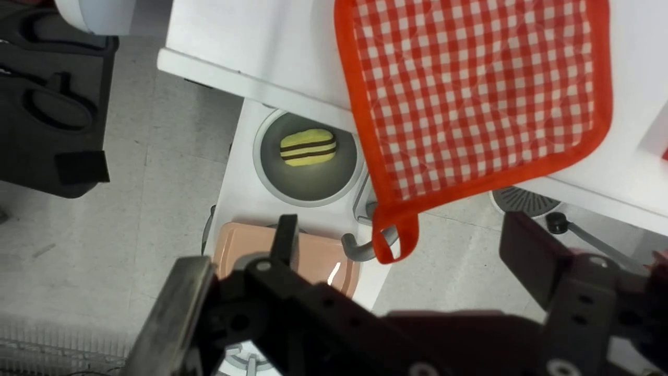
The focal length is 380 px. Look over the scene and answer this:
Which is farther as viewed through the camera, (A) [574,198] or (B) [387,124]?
(A) [574,198]

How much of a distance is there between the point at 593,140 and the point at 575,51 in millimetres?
39

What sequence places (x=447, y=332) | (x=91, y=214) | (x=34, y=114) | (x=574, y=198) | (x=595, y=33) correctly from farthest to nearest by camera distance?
(x=91, y=214) → (x=34, y=114) → (x=574, y=198) → (x=595, y=33) → (x=447, y=332)

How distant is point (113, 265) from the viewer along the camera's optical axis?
1137 millimetres

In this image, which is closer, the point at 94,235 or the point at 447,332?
the point at 447,332

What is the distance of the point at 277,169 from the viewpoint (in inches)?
22.98

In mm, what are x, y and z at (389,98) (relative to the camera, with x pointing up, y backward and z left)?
(36, -157, -23)

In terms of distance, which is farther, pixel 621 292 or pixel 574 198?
pixel 574 198

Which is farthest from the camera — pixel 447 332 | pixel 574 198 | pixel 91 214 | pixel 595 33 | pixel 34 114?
pixel 91 214

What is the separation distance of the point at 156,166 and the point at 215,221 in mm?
529

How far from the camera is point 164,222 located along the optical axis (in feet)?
3.564

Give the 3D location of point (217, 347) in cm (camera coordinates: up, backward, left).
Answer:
(-4.5, -10.9, 3.3)

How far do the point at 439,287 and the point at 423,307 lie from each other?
8.8 cm

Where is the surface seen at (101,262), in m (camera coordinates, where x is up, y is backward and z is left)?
(-0.221, -1.134, 0.685)

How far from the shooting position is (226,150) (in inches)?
39.78

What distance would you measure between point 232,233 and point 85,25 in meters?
0.462

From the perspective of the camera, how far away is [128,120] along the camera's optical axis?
3.235 ft

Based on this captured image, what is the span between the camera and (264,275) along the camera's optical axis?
110 millimetres

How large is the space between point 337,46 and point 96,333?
139.8 cm

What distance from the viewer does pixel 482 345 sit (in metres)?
0.086

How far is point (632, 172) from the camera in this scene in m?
0.182

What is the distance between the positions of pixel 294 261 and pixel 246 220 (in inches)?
18.96

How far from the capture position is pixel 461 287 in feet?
3.923
